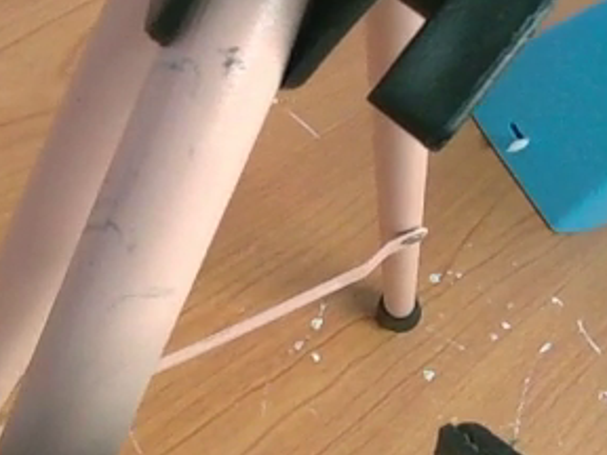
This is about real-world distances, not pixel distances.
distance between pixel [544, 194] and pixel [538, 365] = 10.9 centimetres
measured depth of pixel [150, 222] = 8.6 centimetres
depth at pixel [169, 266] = 8.7 centimetres
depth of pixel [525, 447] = 40.6 centimetres
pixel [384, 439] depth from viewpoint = 36.8 centimetres
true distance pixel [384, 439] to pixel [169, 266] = 29.8 centimetres
